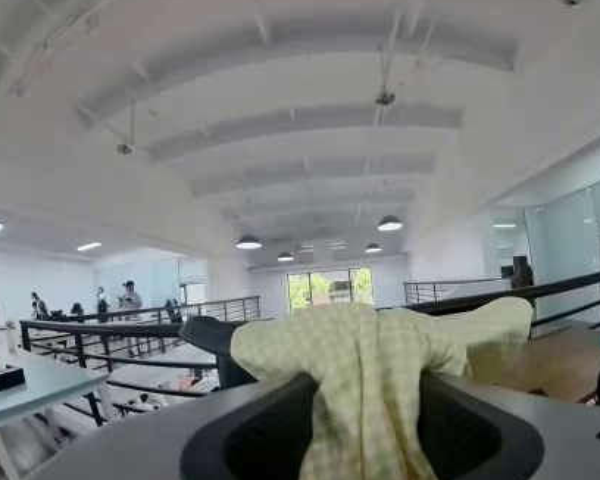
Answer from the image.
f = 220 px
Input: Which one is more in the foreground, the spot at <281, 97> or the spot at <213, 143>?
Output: the spot at <281, 97>
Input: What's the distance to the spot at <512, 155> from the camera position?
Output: around 2.03 metres
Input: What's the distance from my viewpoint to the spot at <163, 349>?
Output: around 4.10 metres
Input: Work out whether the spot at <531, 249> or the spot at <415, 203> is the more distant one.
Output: the spot at <415, 203>
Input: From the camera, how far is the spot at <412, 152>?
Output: around 4.11 metres
